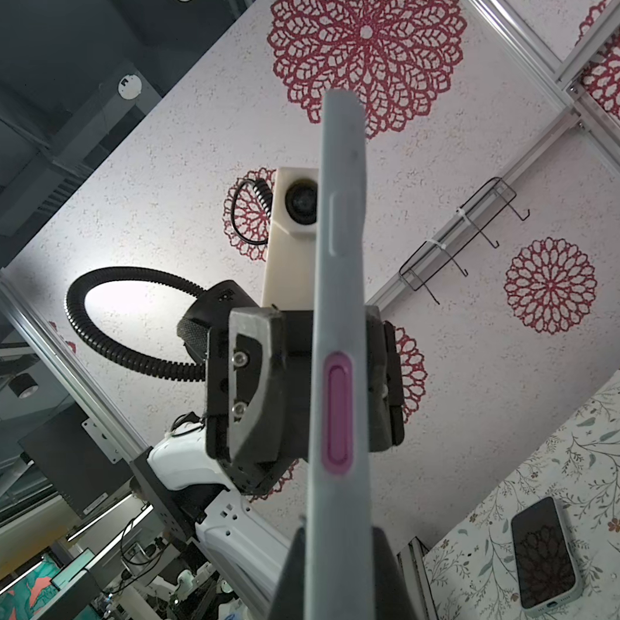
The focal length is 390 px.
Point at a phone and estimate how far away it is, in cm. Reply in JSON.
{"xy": [551, 585], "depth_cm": 43.0}
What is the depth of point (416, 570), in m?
0.663
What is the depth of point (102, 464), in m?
0.873
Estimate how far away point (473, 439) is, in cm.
74.8
